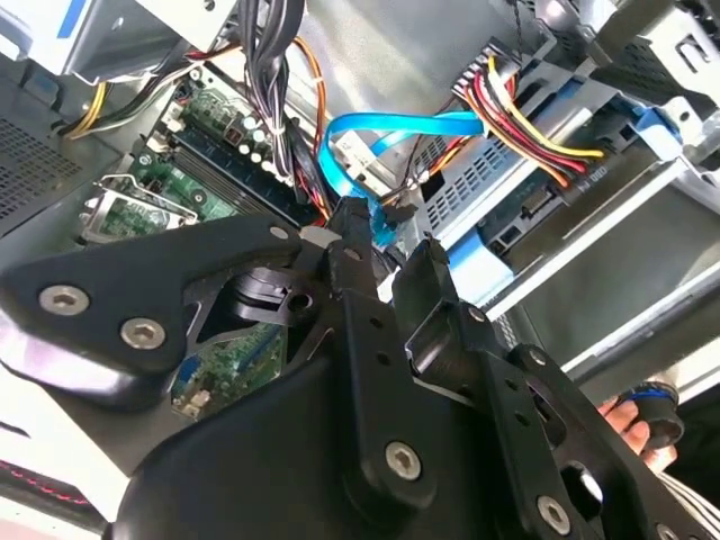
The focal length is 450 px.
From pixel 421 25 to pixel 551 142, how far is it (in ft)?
0.529

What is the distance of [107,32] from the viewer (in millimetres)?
157

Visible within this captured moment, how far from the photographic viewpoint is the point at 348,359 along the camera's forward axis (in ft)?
0.258

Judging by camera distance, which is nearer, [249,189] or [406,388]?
[406,388]

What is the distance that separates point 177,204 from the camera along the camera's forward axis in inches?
12.57

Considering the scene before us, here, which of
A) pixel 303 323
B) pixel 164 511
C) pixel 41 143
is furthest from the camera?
pixel 41 143

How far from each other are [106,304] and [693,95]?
0.595ft

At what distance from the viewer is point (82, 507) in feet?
0.910

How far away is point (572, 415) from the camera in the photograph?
100mm

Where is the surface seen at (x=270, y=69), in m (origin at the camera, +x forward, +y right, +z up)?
(0.213, -0.042, 0.095)

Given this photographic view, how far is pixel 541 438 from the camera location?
8.1 centimetres

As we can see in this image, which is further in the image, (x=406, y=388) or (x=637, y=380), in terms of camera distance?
(x=637, y=380)

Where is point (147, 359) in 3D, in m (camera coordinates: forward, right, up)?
(0.063, -0.030, -0.013)

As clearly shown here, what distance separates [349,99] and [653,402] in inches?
14.90

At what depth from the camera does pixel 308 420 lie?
70mm

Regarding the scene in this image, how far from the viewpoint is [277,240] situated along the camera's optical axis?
10.7cm

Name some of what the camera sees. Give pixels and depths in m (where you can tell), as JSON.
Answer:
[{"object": "disk", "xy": [540, 186], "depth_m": 0.177}, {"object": "flat blue cable", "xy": [388, 122]}]

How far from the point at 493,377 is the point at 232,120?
0.262 m
